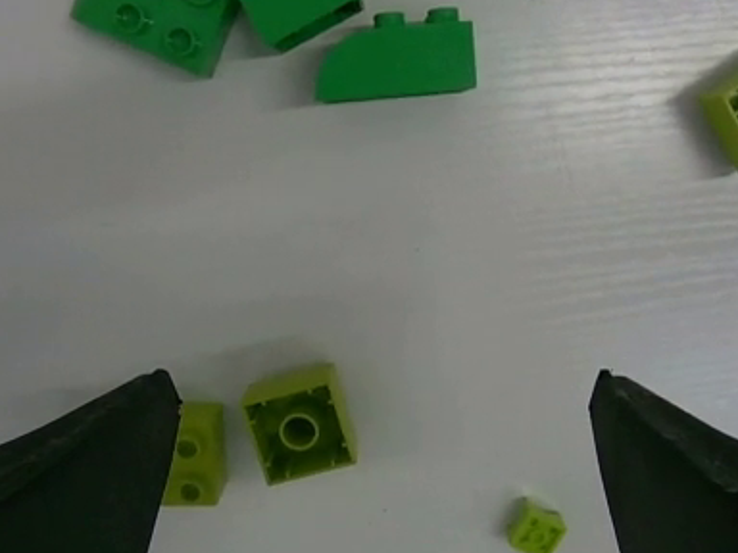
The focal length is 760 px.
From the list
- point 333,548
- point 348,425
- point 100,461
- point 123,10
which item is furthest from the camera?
point 333,548

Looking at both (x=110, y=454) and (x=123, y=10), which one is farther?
(x=123, y=10)

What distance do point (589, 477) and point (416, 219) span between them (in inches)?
4.61

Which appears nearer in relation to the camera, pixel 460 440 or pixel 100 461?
pixel 100 461

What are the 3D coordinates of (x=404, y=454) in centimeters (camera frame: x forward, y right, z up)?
(27.6, 1.3, -6.6)

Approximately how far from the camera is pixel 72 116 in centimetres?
25.5

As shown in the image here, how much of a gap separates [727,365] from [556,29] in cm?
13.5

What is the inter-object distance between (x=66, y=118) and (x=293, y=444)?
132 millimetres

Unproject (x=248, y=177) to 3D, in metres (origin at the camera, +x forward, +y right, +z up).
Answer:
(0.258, -0.040, 0.033)

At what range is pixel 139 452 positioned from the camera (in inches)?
5.22

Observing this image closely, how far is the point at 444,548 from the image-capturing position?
0.284m

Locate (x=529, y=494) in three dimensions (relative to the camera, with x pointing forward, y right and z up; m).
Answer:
(0.278, 0.061, -0.082)

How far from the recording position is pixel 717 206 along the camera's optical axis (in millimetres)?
254

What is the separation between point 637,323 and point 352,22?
143mm

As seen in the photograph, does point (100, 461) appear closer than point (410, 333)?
Yes

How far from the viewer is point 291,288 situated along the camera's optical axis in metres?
0.265

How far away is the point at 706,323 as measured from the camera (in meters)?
0.263

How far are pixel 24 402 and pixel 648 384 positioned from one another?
8.91 inches

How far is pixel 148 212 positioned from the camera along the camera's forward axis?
26.1 cm

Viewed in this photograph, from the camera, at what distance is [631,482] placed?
0.122 m

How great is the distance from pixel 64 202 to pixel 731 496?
235mm

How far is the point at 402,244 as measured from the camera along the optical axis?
0.261 metres

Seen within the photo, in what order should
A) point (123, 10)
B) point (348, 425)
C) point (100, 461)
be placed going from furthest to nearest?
point (348, 425)
point (123, 10)
point (100, 461)
